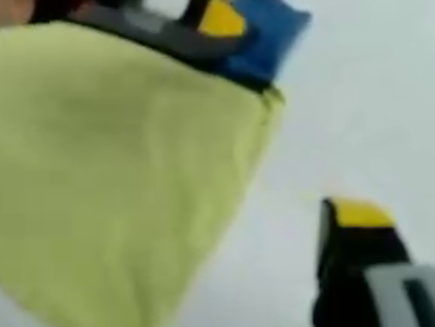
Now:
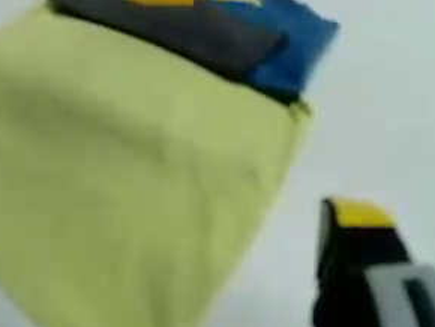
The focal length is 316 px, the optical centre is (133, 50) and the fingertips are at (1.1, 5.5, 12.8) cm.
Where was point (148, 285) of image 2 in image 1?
[132, 272]
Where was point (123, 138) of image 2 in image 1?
[107, 133]
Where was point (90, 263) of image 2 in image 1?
[79, 254]
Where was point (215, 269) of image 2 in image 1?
[193, 254]
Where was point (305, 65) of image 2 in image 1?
[277, 54]
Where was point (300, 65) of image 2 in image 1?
[272, 54]
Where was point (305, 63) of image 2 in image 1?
[277, 53]
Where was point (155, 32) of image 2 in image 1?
[132, 29]
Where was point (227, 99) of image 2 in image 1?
[202, 90]
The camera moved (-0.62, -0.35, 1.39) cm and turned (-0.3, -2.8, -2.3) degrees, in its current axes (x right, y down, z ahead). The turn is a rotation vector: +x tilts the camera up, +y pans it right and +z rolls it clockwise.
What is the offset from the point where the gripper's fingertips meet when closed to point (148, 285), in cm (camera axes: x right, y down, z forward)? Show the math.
Same point in image 1: (132, 272)
Lens distortion: too large to triangulate
Depth by eye ≈ 14.4 cm
Right of the camera ≈ 0.9 cm
Down from the camera ≈ 13.3 cm
From the fingertips = (right, down, depth) - fingertips = (0.9, 13.3, 14.4) - (1.1, 5.5, 12.8) = (-0.2, 7.8, 1.6) cm
Between the fingers? no
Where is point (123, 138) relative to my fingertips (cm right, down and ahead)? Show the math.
Same point in image 1: (107, 133)
Lens distortion: small
Without the rotation = (107, 133) rotated by (0.3, 2.8, 2.3) degrees = (119, 130)
Shift in y = 130 - 138 = -8 px, too small to triangulate
Depth by eye ≈ 23.4 cm
Right of the camera ≈ -0.7 cm
Down from the camera ≈ 6.7 cm
From the fingertips = (right, down, depth) - fingertips = (-0.7, 6.7, 23.4) - (1.1, 5.5, 12.8) = (-1.8, 1.2, 10.6) cm
Between the fingers? no
